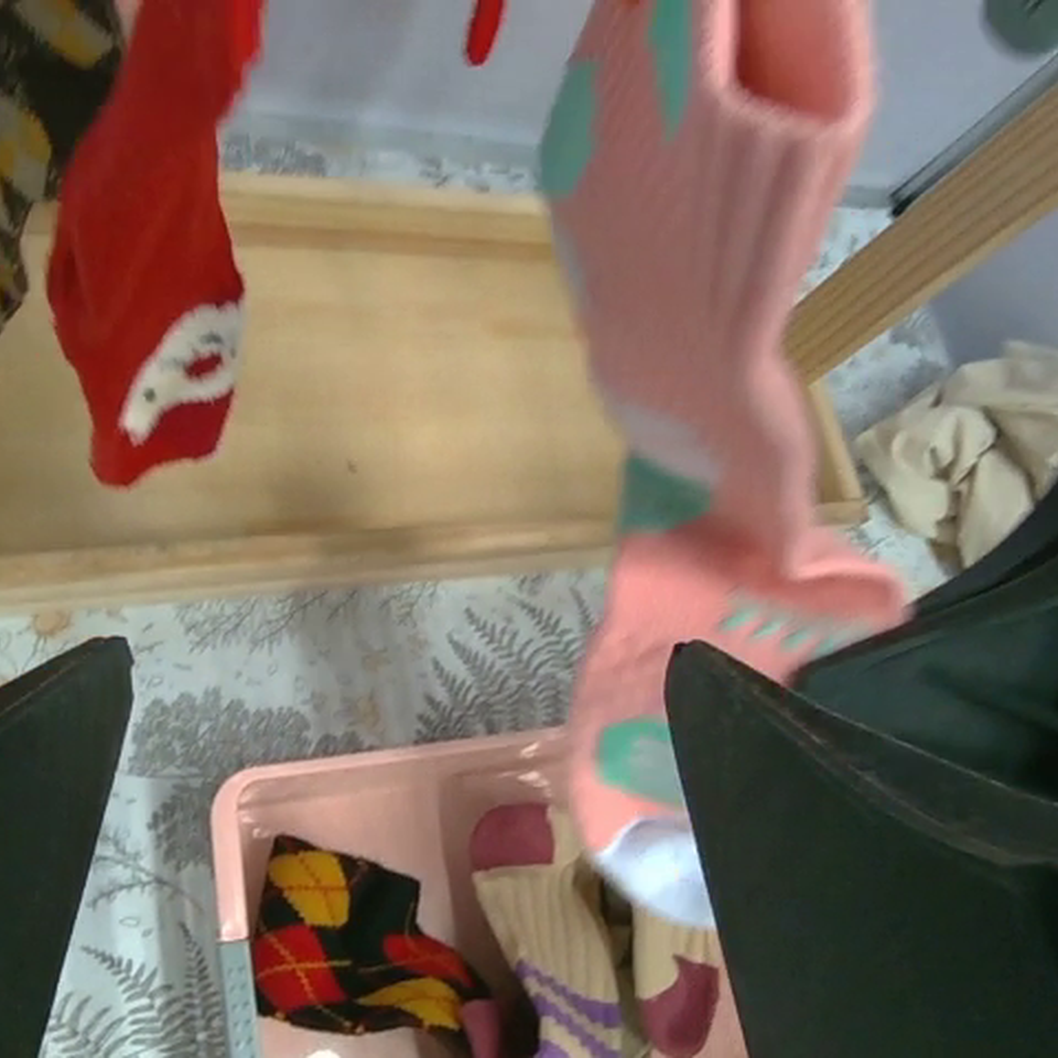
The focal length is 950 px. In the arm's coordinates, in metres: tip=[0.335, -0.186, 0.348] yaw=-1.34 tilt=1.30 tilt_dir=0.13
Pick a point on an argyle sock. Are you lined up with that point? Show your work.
Argyle sock: at (353, 975)
Where the gripper would land if it went straight down: (164, 848)
Offset right in the picture: about 0.083 m
Offset up in the picture: about -0.053 m
Picture right, in the arm's axes = (cos(yaw), sin(yaw)) = (cos(-1.34), sin(-1.34)) = (0.229, -0.973)
Picture up, in the arm's axes = (-sin(yaw), cos(yaw)) = (0.973, 0.229)
Move = offset right * picture right + offset up * picture up = 0.083 * (0.229, -0.973) + (-0.053) * (0.973, 0.229) = (-0.033, -0.093) m
Target = tip + move = (0.335, -0.186) + (-0.033, -0.093) = (0.302, -0.279) m
Distance to move = sqrt((-0.033)^2 + (-0.093)^2) = 0.099 m
Lined up (within 0.02 m)? 0.099 >= 0.02, so no
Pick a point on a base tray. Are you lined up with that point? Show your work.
Base tray: at (413, 463)
Where the gripper would land if it went straight down: (164, 848)
Offset right in the picture: about 0.121 m
Offset up in the picture: about 0.221 m
Picture right, in the arm's axes = (cos(yaw), sin(yaw)) = (cos(-1.34), sin(-1.34)) = (0.229, -0.973)
Picture up, in the arm's axes = (-sin(yaw), cos(yaw)) = (0.973, 0.229)
Move = offset right * picture right + offset up * picture up = 0.121 * (0.229, -0.973) + 0.221 * (0.973, 0.229) = (0.243, -0.067) m
Target = tip + move = (0.335, -0.186) + (0.243, -0.067) = (0.578, -0.253) m
Distance to move = sqrt(0.243^2 + (-0.067)^2) = 0.252 m
Lined up (within 0.02 m)? 0.252 >= 0.02, so no
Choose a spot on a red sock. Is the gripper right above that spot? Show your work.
Red sock: at (153, 298)
Where the gripper would land if it went straight down: (164, 848)
Offset right in the picture: about -0.043 m
Offset up in the picture: about 0.106 m
Picture right, in the arm's axes = (cos(yaw), sin(yaw)) = (cos(-1.34), sin(-1.34)) = (0.229, -0.973)
Picture up, in the arm's axes = (-sin(yaw), cos(yaw)) = (0.973, 0.229)
Move = offset right * picture right + offset up * picture up = -0.043 * (0.229, -0.973) + 0.106 * (0.973, 0.229) = (0.093, 0.066) m
Target = tip + move = (0.335, -0.186) + (0.093, 0.066) = (0.428, -0.120) m
Distance to move = sqrt(0.093^2 + 0.066^2) = 0.114 m
Lined up (within 0.02 m)? 0.114 >= 0.02, so no
